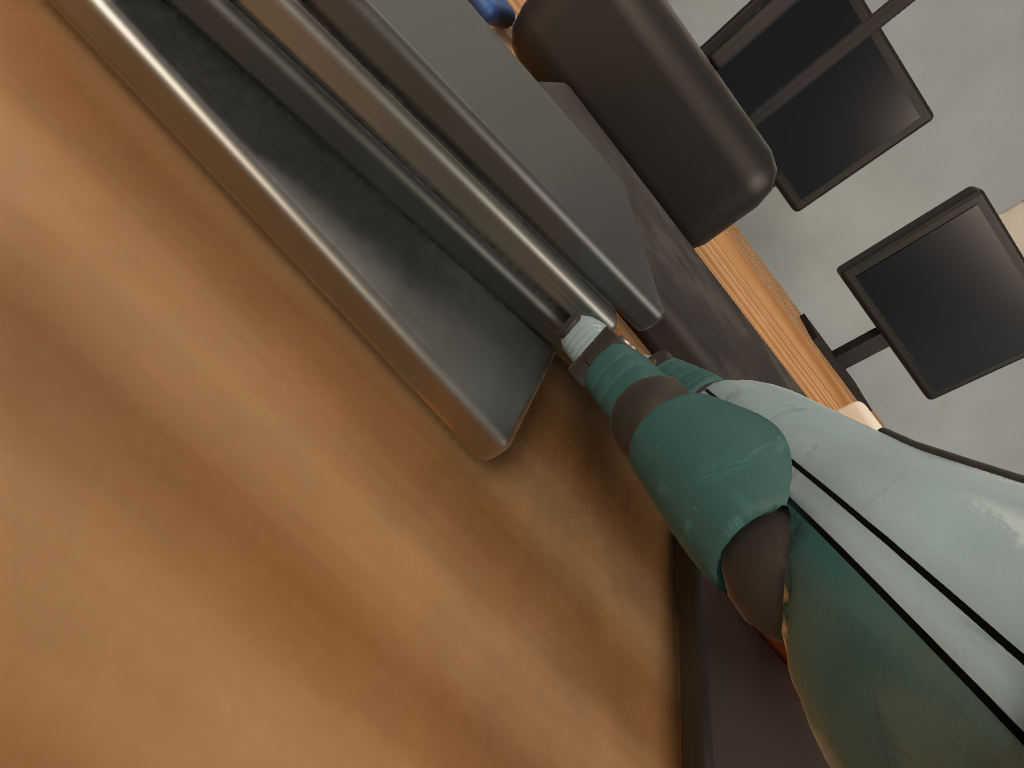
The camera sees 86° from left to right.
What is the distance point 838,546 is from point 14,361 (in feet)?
0.33

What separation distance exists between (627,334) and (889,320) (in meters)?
1.41

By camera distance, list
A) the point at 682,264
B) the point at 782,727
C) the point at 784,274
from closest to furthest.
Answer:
the point at 782,727 < the point at 682,264 < the point at 784,274

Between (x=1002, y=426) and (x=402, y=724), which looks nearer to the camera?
(x=402, y=724)

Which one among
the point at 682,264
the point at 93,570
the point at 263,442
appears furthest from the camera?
the point at 682,264

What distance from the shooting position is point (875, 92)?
3.807ft

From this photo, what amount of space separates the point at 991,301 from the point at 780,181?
0.56 metres

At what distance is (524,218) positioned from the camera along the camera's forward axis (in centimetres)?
14.3

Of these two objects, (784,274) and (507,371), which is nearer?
(507,371)

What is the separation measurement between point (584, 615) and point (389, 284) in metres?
0.09

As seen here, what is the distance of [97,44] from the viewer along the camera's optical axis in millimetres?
103

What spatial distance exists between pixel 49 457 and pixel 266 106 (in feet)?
0.29

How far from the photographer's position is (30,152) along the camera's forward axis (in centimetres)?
8.5

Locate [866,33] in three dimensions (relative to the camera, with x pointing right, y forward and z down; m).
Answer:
(0.270, 0.419, -0.267)

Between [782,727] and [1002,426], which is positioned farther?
[1002,426]

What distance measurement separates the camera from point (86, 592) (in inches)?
2.42

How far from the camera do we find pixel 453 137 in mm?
129

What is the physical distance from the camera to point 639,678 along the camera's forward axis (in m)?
0.13

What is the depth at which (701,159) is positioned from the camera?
385 mm

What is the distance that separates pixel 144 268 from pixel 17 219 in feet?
0.05

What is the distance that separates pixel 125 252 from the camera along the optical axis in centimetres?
8.8

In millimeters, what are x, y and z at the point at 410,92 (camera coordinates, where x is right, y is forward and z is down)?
(-23, 123, -65)

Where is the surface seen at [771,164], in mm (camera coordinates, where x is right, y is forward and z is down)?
(183, 388, -155)
